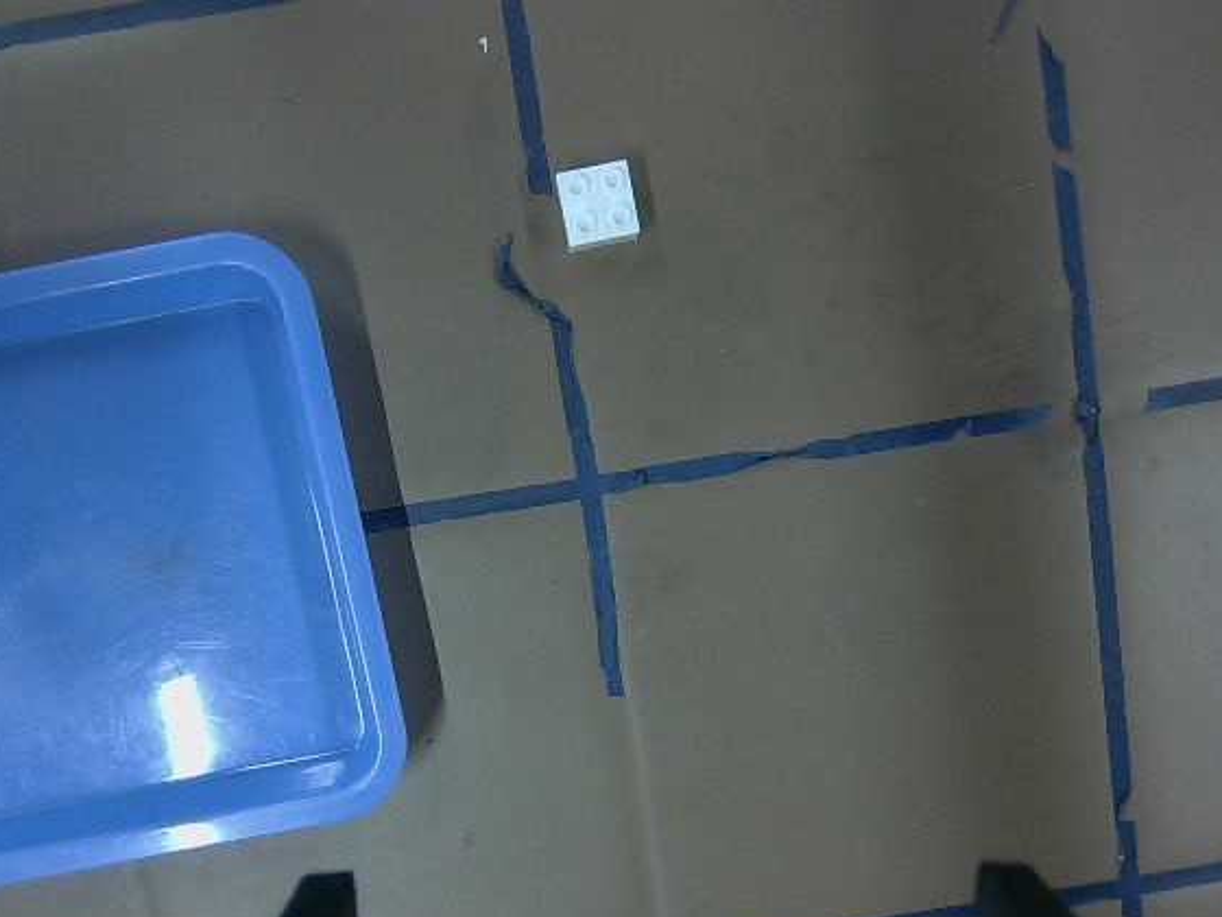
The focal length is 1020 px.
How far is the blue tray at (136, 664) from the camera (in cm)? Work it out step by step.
True span ≈ 26.1 cm
Edge pixels: (40, 266), (150, 854)
Span in pixels = √((150 - 40)² + (854 - 266)²) = 598 px
Distance = focal length · true span / span in pixels = 1020 · 26.1 / 598 = 44.5 cm
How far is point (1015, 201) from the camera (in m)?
0.461
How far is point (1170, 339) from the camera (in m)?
0.470
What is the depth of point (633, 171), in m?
0.457
